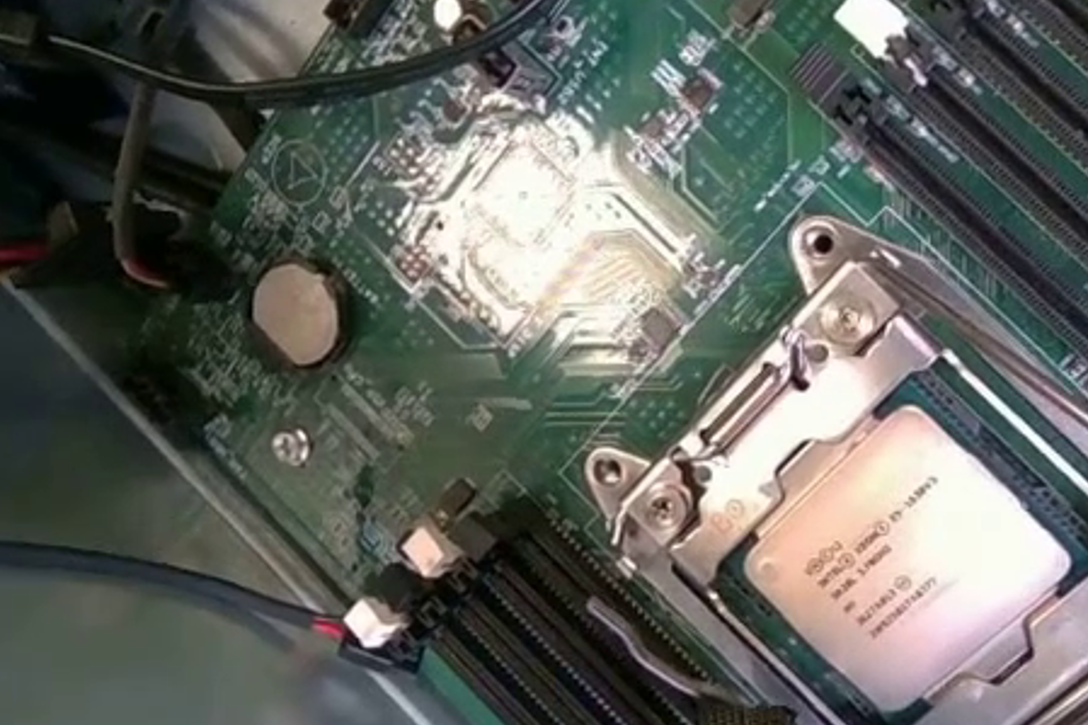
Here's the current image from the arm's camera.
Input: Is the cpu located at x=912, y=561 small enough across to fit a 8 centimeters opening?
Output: Yes.
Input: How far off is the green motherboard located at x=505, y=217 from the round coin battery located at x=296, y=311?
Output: The distance is about 4.7 centimeters.
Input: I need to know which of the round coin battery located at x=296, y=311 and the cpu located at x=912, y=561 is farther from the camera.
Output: the round coin battery
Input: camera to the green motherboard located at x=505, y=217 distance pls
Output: 17.5 centimeters.
